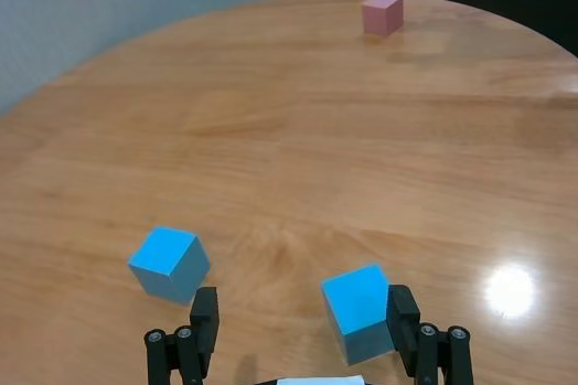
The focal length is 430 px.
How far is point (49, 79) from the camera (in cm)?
53.8
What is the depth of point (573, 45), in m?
0.927
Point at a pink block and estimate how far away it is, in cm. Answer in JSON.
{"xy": [382, 10], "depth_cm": 42.8}
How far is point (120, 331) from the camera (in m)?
0.247
